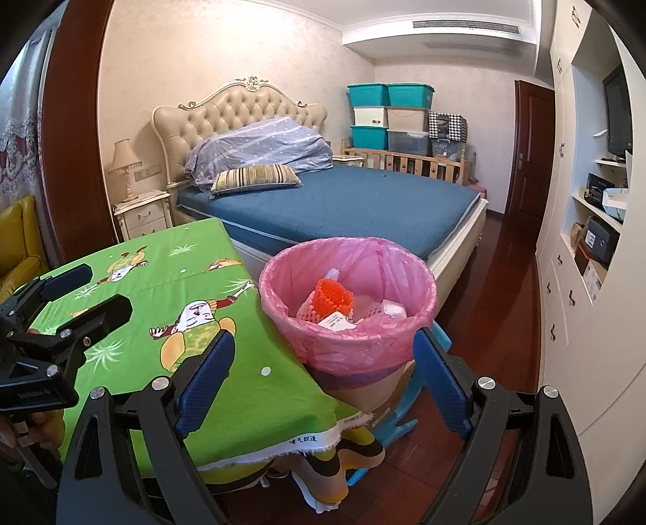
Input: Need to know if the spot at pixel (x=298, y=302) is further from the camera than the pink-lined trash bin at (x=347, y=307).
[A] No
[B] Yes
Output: [B]
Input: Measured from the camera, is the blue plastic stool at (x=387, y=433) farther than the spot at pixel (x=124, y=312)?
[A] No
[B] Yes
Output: [B]
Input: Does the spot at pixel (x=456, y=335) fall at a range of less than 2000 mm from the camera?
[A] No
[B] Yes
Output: [B]
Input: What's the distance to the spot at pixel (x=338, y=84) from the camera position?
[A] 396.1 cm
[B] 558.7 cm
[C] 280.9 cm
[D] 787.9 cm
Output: [C]
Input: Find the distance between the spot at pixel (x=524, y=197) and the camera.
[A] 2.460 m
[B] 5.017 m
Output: [A]
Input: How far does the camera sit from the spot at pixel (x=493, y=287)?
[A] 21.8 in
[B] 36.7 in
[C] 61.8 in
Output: [C]
